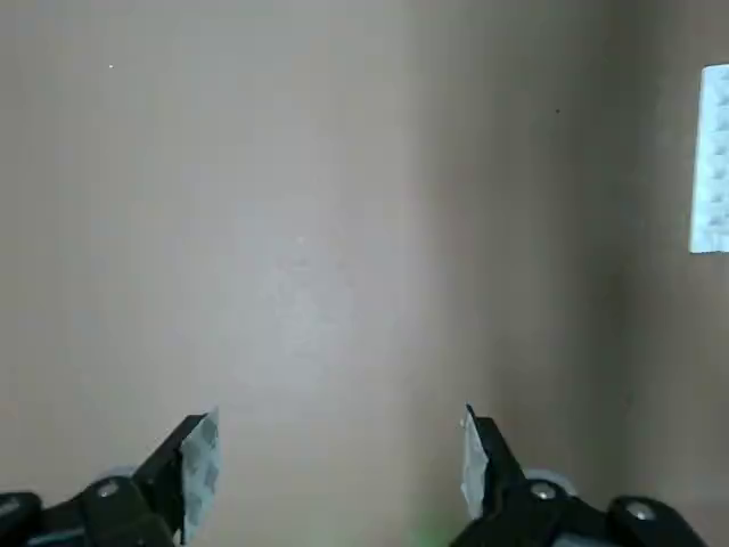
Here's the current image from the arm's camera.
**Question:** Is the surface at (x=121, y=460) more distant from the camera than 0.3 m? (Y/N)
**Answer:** Y

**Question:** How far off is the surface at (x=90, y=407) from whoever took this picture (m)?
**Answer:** 0.624

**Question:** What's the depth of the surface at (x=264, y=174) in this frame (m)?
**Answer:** 0.549

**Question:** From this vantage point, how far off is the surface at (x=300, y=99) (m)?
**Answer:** 0.530

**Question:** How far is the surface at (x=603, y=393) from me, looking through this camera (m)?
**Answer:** 0.601

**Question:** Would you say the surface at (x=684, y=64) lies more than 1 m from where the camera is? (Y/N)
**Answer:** N

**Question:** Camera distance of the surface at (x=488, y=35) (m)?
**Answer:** 0.510

